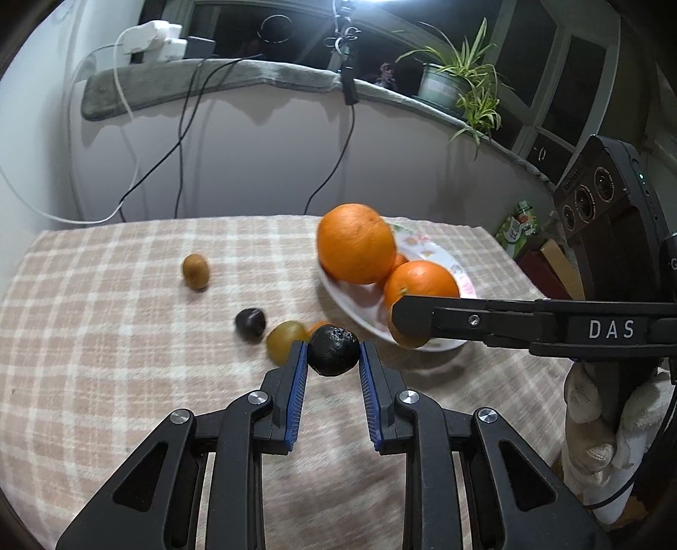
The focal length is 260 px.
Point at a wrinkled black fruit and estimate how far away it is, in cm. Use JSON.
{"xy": [332, 350], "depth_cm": 11.4}
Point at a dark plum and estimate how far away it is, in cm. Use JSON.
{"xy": [250, 324], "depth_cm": 18.3}
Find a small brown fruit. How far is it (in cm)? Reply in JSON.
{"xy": [195, 270], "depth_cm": 19.8}
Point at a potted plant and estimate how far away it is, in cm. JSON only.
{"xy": [457, 80], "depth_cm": 40.6}
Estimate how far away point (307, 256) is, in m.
0.281
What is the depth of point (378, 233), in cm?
20.1
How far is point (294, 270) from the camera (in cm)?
26.0
